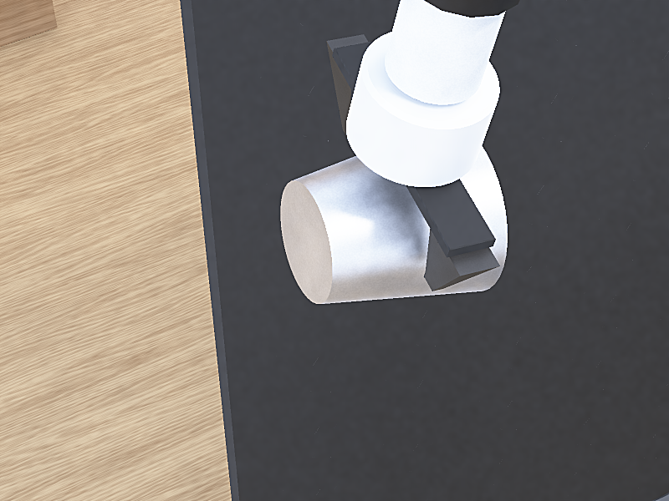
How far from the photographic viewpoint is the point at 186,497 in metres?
1.964

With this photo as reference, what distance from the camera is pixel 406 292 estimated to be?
754 millimetres

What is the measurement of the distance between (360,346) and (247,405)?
0.109 meters

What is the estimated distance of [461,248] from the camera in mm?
684

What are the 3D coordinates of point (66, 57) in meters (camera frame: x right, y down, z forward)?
(-0.418, -0.302, 2.468)

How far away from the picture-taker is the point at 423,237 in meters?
0.734

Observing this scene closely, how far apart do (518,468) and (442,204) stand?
101.7 centimetres

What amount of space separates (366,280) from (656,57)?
60.2cm

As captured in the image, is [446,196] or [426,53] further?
[446,196]

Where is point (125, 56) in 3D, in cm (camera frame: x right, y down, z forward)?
(-32.6, -30.3, 246.9)

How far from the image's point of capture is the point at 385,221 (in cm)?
72.9

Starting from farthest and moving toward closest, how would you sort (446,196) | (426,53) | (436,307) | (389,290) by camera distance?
(436,307) > (389,290) > (446,196) > (426,53)

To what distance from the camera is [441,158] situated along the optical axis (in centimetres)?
68.5

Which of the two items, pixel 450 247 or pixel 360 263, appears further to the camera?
pixel 360 263

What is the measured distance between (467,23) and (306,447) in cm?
84.1

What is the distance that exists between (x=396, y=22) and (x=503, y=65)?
20.55 inches

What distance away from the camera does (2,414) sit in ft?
6.703

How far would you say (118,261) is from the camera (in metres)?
2.205

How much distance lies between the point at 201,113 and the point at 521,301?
0.477 m

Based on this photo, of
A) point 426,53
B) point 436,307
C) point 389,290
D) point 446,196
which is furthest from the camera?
point 436,307

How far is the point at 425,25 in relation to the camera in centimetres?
64.2

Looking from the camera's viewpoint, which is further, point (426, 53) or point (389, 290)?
point (389, 290)

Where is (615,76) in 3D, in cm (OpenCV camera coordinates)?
(22.3, -13.8, 125.2)
